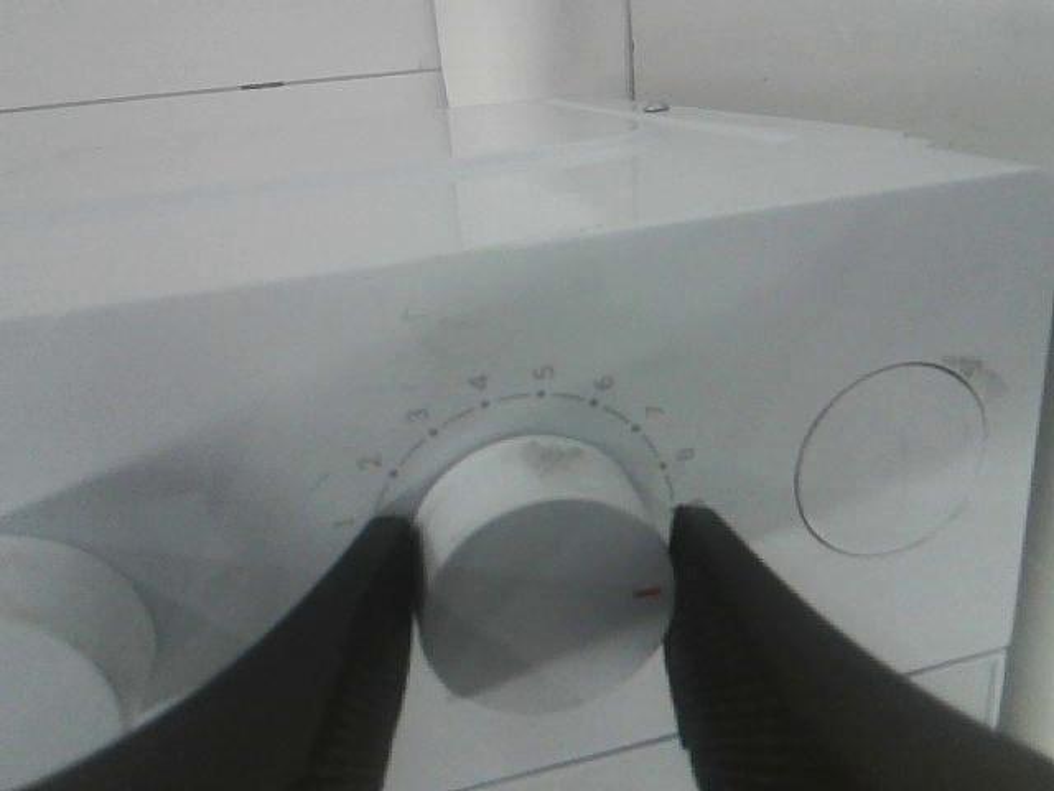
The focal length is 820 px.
How far is the timer knob @ (547, 602) from where the picture was taken? I need it in centimeters. A rough figure will do. Number only. -> 11
How far is the round button @ (895, 449) from where the picture was taken? I need it in centimeters. A rough figure will do. Number only. -> 13
To grasp the round button @ (895, 449), what opening width is needed? I need it in centimeters. A rough figure will do. Number only. -> 3
Would a 4.6 centimeters slot accommodate the timer knob @ (547, 602) widthwise? Reply YES or NO. -> YES.
I'm wondering how far the round button @ (895, 449) is from the timer knob @ (547, 602). I need it in centimeters. A rough figure will do. Number only. -> 7
